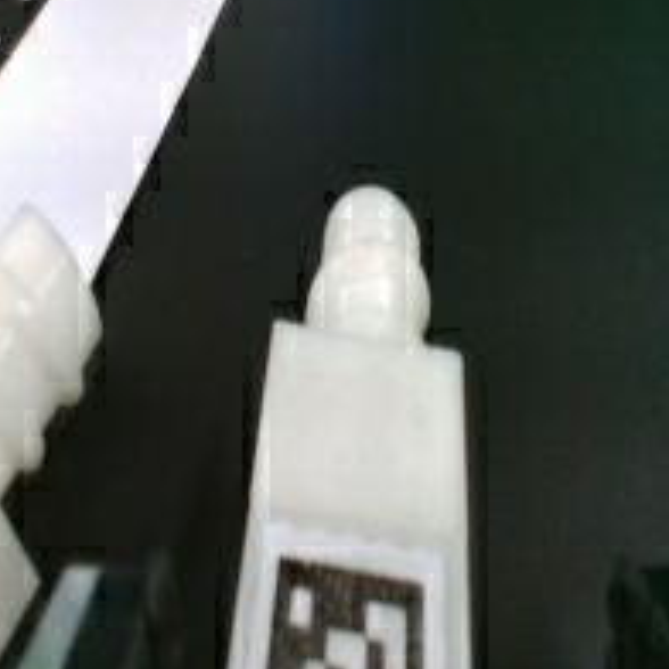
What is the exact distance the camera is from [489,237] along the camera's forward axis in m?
0.137

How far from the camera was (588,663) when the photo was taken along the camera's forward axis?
0.099m

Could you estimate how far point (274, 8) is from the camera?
0.169 meters

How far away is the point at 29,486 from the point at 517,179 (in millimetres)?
122

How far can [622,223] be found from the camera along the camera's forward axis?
0.458ft

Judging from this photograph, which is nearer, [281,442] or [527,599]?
[281,442]

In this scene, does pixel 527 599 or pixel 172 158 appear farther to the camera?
pixel 172 158

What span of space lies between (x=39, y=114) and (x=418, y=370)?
4.67 inches

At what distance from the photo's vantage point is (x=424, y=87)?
0.158 m

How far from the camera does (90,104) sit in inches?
5.91

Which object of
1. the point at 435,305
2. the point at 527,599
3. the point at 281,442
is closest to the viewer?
the point at 281,442

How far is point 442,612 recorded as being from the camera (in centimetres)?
6.9

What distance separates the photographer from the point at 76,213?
0.444 feet

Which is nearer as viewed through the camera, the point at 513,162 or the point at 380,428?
the point at 380,428

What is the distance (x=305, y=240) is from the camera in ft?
0.441

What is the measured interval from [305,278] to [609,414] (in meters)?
0.071

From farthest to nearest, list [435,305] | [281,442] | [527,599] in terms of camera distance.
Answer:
1. [435,305]
2. [527,599]
3. [281,442]

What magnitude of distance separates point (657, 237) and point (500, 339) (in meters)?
0.050

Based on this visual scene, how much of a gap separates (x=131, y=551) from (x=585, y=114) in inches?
5.38

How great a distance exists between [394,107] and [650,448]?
82mm

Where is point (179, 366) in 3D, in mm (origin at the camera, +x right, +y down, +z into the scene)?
(-34, 4, 120)

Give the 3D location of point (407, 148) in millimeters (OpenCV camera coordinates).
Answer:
(20, -29, 148)

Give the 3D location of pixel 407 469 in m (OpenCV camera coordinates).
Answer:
(0.010, 0.011, 0.076)
